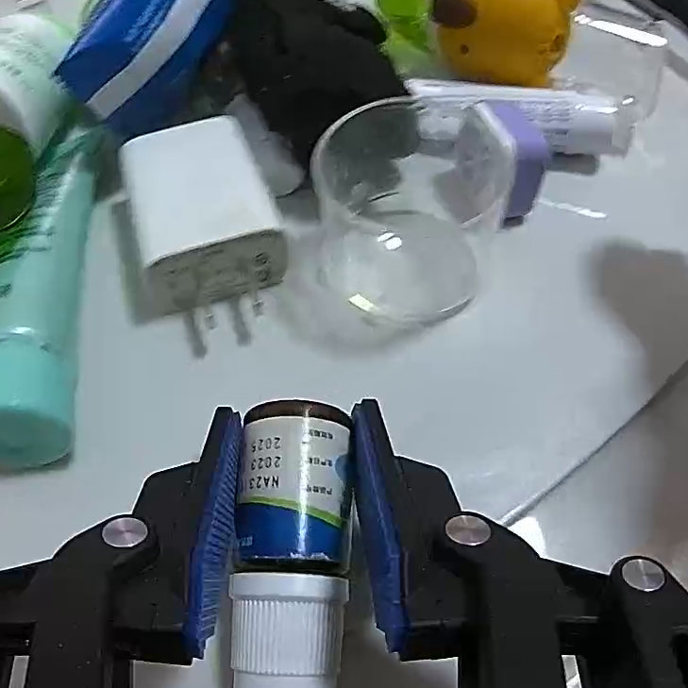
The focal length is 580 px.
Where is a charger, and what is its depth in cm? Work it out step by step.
Position in the image: (206, 220)
Opposite edges: (132, 230), (275, 196)
Span in pixels = √((275 − 132)² + (230 − 196)²) = 147 px
Physical span ≈ 3.9 cm
Depth = focal length × physical span ÷ span in pixels = 580 × 3.9 ÷ 147 = 15.4 cm
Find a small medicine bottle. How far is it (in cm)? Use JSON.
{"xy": [293, 512], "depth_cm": 10.1}
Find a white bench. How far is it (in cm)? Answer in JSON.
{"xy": [626, 352], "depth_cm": 15.0}
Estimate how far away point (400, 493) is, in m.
0.09
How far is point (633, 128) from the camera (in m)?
0.21
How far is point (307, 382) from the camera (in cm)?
14.5
